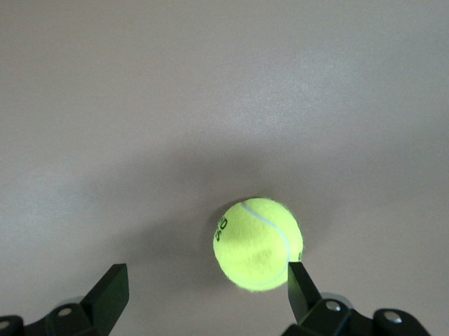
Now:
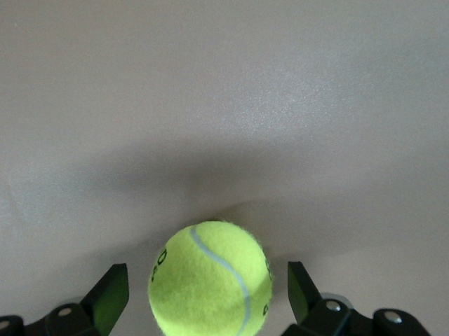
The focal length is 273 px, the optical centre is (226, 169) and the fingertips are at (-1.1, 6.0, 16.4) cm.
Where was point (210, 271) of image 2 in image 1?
[262, 229]
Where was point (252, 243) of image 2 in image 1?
[286, 210]
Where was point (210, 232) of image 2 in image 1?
[257, 204]
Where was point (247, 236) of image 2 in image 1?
[282, 206]
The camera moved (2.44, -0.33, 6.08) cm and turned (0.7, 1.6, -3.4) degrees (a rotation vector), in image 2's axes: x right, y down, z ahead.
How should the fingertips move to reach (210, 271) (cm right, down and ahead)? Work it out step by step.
Match in image 1: (262, 229)
Lens distortion: small
Corrected for the turn = (262, 229) rotated by (-0.7, -1.6, 3.4) degrees = (251, 234)
Parallax in x = 251 − 210 = 41 px
Pixels from centre = 251 − 226 = 25 px
Depth = (focal length × move right − pixels from centre × move ahead) ÷ parallax = (273 × 2.44 − 25 × 6.08) ÷ 41 = (666.12 − 152) ÷ 41 = 514.12 ÷ 41 = 12.5 cm
Right of the camera = (x − centre x) × depth ÷ focal length = (210 − 226) × 12.5 ÷ 273 = -0.7 cm
Down from the camera = (y − centre y) × depth ÷ focal length = (271 − 169) × 12.5 ÷ 273 = 4.7 cm
From the fingertips = (right, down, depth) − fingertips = (-0.7, 4.7, 12.5) − (-1.1, 6.0, 16.4) = (0.4, -1.3, -3.9) cm
Is that point where the fingertips would close? maybe
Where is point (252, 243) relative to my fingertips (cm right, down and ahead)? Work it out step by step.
Match in image 1: (286, 210)
Lens distortion: small
Corrected for the turn = (286, 210) rotated by (-0.7, -1.6, 3.4) degrees = (276, 216)
Parallax in y = 216 − 243 = -27 px
Pixels from centre = 216 − 169 = 47 px
Depth = (focal length × move down − pixels from centre × move ahead) ÷ parallax = (273 × (-0.33) − 47 × 6.08) ÷ (-27) = (-90.09 − 285.76) ÷ (-27) = -375.85 ÷ (-27) = 13.9 cm
Right of the camera = (x − centre x) × depth ÷ focal length = (252 − 226) × 13.9 ÷ 273 = 1.3 cm
Down from the camera = (y − centre y) × depth ÷ focal length = (243 − 169) × 13.9 ÷ 273 = 3.8 cm
From the fingertips = (right, down, depth) − fingertips = (1.3, 3.8, 13.9) − (-1.1, 6.0, 16.4) = (2.4, -2.2, -2.5) cm
Is that point where the fingertips would close? no
